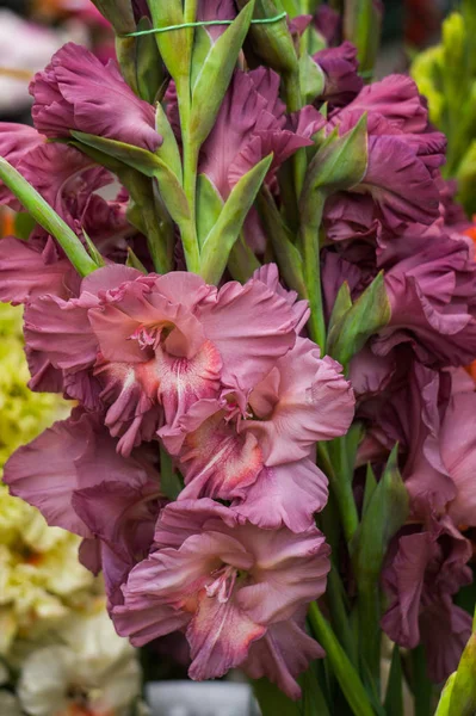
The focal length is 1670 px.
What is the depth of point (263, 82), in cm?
73.0
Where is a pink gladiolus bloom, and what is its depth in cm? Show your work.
Location: (159, 343)
Edges: (30, 347), (295, 335)
Size in the image = √((295 - 30)² + (347 - 335)²) = 265 px
Real size ≈ 10.7 cm
Depth = focal length × real size / size in the image = 1670 × 10.7 / 265 = 67.4 cm
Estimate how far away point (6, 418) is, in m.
0.996
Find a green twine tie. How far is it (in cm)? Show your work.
Location: (204, 25)
Edges: (124, 35), (285, 16)
Size in the image = √((285 - 124)² + (35 - 16)²) = 162 px
Real size ≈ 7.1 cm
Depth = focal length × real size / size in the image = 1670 × 7.1 / 162 = 73.2 cm
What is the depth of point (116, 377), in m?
0.684
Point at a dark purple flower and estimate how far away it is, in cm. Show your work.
Location: (339, 74)
Edges: (338, 47), (341, 105)
Size in the image = √((341 - 338)² + (105 - 47)²) = 58 px
Real size ≈ 2.8 cm
Depth = focal length × real size / size in the image = 1670 × 2.8 / 58 = 80.6 cm
